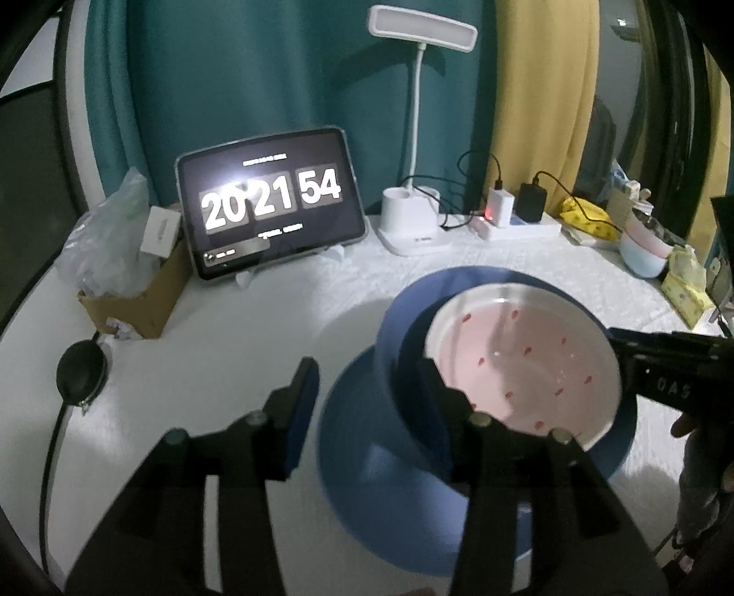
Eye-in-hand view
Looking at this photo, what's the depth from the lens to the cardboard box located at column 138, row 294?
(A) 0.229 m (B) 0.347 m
A
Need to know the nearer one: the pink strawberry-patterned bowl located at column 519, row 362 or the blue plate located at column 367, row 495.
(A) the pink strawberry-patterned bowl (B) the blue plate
B
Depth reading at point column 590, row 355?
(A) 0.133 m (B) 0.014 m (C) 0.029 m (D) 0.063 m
A
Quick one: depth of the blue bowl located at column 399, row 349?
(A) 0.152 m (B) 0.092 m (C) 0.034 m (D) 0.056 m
A
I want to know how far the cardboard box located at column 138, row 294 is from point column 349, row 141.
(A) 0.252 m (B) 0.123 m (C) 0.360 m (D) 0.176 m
C
